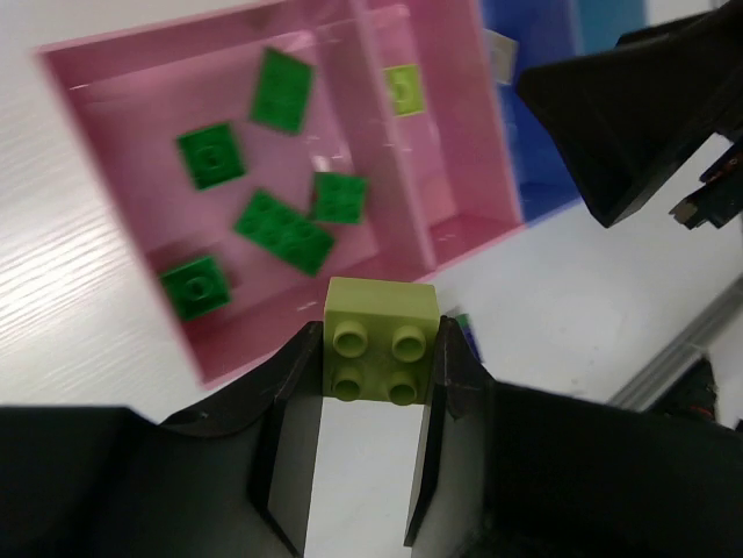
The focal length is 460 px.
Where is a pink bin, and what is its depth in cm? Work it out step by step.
Position in the image: (137, 87)
Edge pixels: (122, 220), (480, 44)
Apparent size = √((480 − 122)² + (220 − 44)²) = 399 px
Actual size ≈ 23.8 cm
Distance = focal length × actual size / apparent size = 460 × 23.8 / 399 = 27.4 cm
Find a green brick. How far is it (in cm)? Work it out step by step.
Position in the image: (380, 322)
Edge pixels: (375, 400), (384, 282)
Apparent size = √((384 − 375)² + (400 − 282)²) = 118 px
Actual size ≈ 3.5 cm
Distance = focal length × actual size / apparent size = 460 × 3.5 / 118 = 13.6 cm
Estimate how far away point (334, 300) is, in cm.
12.9
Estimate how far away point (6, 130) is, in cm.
23.6
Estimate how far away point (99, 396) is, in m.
0.278
